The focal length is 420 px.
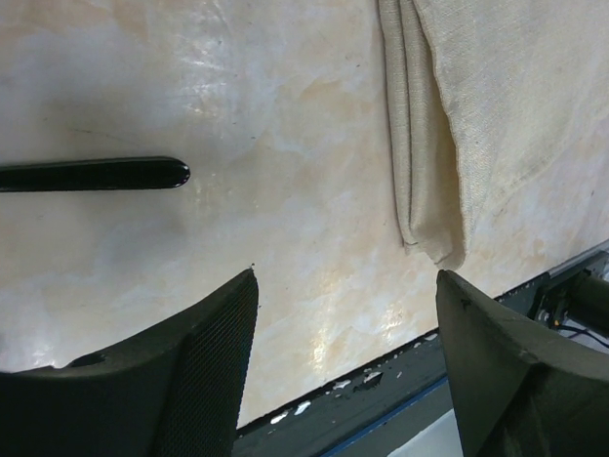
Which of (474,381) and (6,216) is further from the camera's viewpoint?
(6,216)

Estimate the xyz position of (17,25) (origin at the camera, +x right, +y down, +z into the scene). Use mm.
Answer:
(-72, -51, 114)

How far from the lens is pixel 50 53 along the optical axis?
12.0 centimetres

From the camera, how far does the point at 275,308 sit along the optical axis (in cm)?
21.2

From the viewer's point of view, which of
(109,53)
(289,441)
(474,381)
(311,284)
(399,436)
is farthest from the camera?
(399,436)

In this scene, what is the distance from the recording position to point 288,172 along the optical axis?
182 millimetres

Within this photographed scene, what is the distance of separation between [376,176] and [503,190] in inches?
5.51

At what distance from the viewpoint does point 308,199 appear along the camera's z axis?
0.640 ft

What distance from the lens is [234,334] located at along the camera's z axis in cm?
11.9

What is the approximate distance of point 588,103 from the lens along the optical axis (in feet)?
1.06

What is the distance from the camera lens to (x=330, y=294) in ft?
0.76

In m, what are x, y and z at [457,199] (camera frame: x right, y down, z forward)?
(0.093, -0.017, 0.248)

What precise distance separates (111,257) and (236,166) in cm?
5.4

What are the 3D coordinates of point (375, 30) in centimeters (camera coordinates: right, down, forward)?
(3.0, -8.4, 17.7)

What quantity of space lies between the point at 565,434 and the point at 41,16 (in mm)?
148

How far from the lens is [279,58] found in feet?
0.52

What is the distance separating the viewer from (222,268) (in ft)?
0.60

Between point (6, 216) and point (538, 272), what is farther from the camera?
point (538, 272)

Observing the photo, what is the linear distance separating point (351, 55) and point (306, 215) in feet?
0.24

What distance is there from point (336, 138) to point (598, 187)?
0.39m

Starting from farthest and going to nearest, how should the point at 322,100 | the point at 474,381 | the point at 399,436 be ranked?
the point at 399,436 → the point at 322,100 → the point at 474,381

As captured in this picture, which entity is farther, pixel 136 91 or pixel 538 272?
pixel 538 272

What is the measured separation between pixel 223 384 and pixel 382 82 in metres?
0.14
